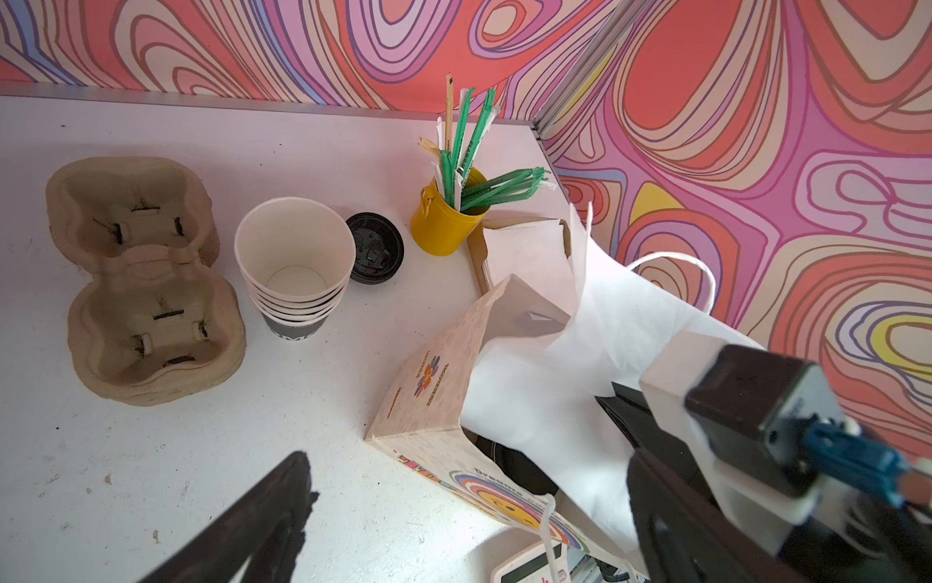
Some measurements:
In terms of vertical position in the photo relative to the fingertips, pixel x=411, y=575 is further down.
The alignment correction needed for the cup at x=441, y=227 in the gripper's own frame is 3.8 centimetres left and 5.7 centimetres down.
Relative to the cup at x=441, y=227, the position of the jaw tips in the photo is lower.
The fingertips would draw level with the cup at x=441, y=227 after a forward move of 40.9 centimetres.
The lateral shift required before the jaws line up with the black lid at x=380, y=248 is 12.6 centimetres left.
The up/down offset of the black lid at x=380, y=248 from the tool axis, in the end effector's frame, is 7.8 centimetres down.
